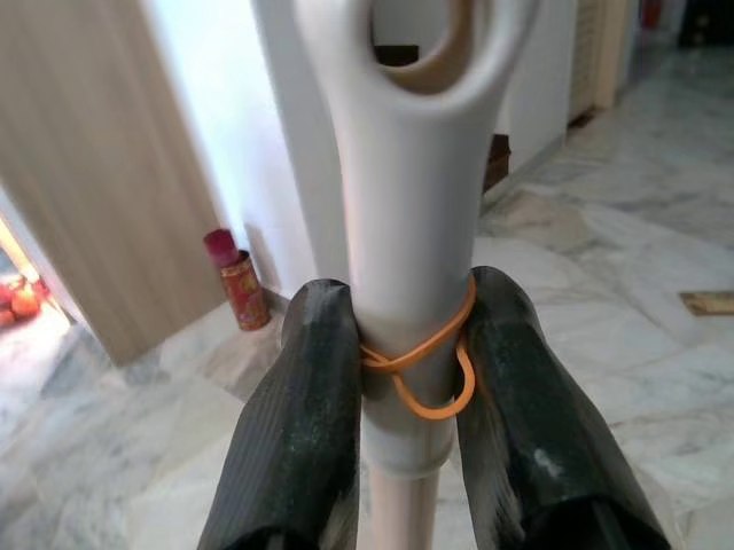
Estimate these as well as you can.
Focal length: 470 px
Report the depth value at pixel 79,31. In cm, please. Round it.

97 centimeters.

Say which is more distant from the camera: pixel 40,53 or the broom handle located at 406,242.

Pixel 40,53.

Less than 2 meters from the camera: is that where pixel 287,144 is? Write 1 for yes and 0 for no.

1

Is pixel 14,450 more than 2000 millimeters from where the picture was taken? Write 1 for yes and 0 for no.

0

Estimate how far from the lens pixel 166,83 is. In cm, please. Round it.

114 centimeters.

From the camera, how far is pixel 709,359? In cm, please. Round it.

102 centimeters.

